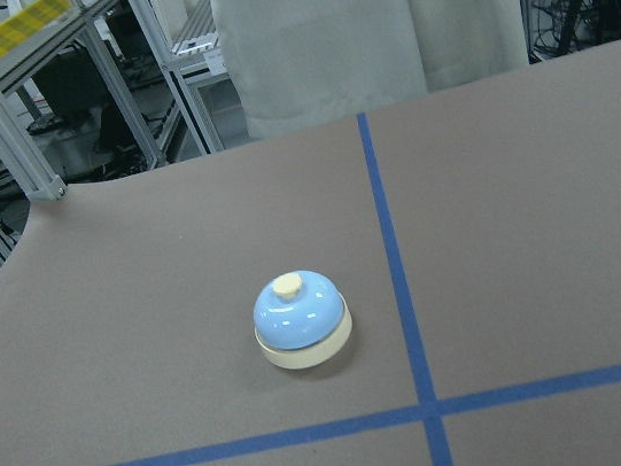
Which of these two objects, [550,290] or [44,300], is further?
[44,300]

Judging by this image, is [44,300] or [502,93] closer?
[44,300]

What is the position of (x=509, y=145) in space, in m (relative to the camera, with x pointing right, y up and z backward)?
(0.184, 0.082, -0.490)

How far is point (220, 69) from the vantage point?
1.177 m

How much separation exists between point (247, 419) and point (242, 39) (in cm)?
94.7

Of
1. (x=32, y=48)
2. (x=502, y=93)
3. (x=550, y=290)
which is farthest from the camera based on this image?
(x=32, y=48)

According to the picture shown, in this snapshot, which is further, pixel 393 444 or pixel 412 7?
pixel 412 7

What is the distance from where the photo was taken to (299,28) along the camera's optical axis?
111.2 cm

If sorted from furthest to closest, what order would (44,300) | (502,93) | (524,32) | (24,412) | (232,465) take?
(524,32)
(502,93)
(44,300)
(24,412)
(232,465)

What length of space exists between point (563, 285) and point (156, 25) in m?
1.052

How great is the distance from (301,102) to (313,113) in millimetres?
38

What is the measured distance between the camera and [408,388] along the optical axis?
0.314 metres

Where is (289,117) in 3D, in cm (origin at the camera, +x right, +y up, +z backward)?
(-4.7, 26.3, -121.4)

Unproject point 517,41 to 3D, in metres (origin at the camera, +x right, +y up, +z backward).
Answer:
(0.420, 0.389, -1.071)

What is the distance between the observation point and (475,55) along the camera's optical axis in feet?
3.783

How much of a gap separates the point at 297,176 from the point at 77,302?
247 mm

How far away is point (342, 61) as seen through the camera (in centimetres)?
115.5

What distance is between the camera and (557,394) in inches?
11.13

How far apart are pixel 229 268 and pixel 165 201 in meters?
0.181

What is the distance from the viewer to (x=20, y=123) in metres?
0.633

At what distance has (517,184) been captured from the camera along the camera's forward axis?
440 millimetres

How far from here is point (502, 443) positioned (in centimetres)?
27.1

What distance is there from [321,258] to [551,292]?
0.587 ft
